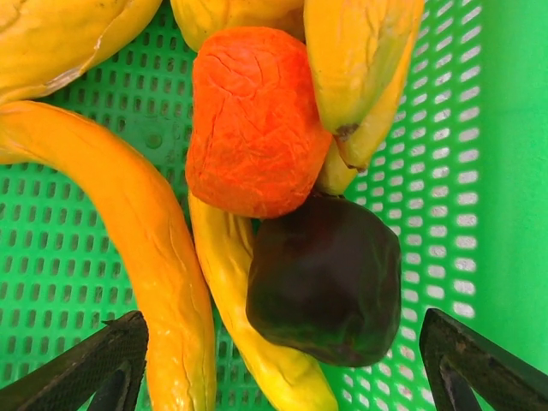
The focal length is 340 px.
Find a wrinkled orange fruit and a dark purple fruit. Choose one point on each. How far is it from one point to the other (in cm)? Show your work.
Wrinkled orange fruit: pixel (253, 124), depth ≈ 8.8 cm
Dark purple fruit: pixel (330, 278), depth ≈ 10.5 cm
Gap in the image plane ≈ 5.0 cm
Depth gap = 10.5 − 8.8 = 1.7 cm
Straight-line distance = √(gap in the image plane² + depth gap²) = √(5.0² + 1.7²) = 5.3 cm
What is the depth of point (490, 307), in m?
0.105
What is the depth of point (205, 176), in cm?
9.5
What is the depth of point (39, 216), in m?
0.154
